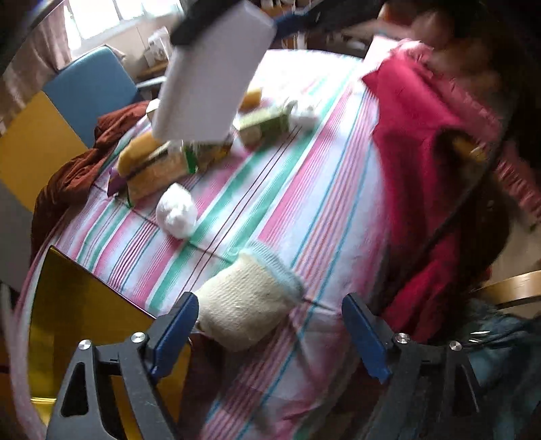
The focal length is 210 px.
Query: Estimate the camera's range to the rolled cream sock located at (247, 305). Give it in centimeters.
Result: 12.2 cm
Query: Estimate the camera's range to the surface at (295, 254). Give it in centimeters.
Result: 17.7 cm
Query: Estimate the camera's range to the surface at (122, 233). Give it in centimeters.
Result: 21.7 cm
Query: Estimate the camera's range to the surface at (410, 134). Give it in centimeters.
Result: 14.7 cm
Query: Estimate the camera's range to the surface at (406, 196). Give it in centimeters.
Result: 16.4 cm
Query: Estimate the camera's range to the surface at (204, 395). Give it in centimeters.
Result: 13.0 cm
